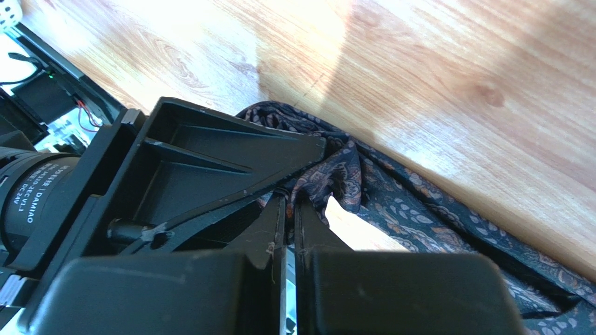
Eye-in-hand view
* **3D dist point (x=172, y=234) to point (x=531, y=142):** 0.13 m.
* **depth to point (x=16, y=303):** 0.10 m.
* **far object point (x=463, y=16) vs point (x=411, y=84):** Point (x=411, y=84).
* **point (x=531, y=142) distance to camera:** 0.09 m.
